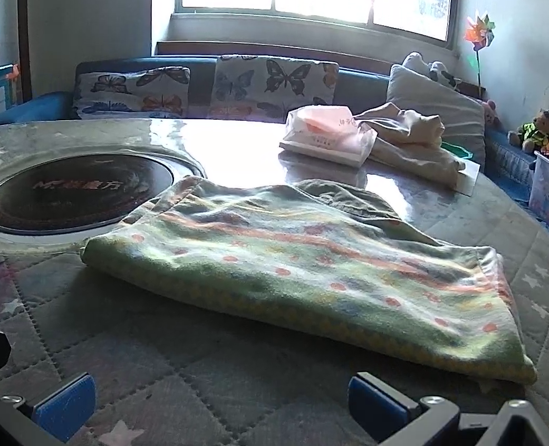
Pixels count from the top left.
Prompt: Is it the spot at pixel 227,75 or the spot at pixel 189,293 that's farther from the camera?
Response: the spot at pixel 227,75

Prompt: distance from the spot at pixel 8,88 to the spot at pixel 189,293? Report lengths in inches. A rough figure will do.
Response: They're about 161 inches apart.

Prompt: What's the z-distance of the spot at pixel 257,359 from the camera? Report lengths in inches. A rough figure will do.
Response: 8 inches or so.

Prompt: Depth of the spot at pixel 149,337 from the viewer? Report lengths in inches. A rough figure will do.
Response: It's roughly 8 inches from the lens.

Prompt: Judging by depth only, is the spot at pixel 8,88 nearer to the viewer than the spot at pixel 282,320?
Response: no

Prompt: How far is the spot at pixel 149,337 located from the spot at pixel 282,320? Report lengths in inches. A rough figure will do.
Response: Close to 3 inches.

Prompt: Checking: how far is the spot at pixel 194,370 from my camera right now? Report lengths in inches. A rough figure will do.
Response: Depth: 8 inches.

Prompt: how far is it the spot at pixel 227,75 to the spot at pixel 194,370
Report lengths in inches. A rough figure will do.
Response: The distance is about 76 inches.

